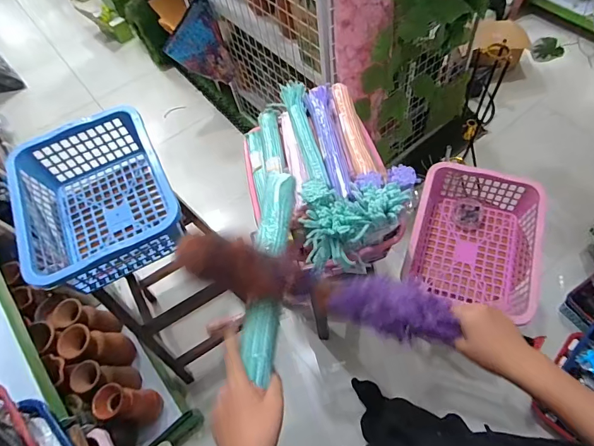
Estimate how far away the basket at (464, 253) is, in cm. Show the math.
Opposite edges: (496, 172), (464, 301)
Real span ≈ 36.9 cm
Apparent span = √((496 - 464)² + (301 - 172)²) = 133 px
Focal length ≈ 390 px
Distance = focal length · real span / apparent span = 390 · 36.9 / 133 = 108.2 cm
